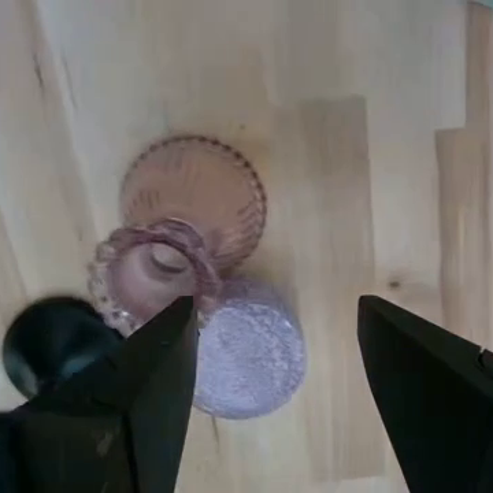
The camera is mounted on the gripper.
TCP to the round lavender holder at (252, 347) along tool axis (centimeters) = 7.7
